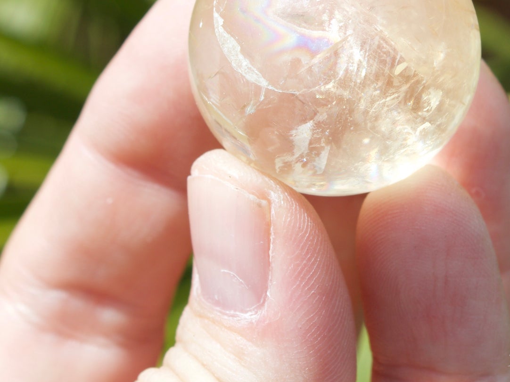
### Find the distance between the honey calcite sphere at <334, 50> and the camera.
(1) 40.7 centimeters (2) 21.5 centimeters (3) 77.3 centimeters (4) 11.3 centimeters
(4)

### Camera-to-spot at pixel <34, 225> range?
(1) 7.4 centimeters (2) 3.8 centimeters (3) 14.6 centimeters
(3)

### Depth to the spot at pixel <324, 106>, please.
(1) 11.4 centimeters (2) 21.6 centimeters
(1)

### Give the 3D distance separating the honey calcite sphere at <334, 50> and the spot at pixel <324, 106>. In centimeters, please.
0.6 centimeters

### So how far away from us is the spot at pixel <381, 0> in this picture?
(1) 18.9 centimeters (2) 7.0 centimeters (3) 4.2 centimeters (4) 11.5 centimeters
(4)

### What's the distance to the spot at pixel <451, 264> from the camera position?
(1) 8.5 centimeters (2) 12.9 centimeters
(2)

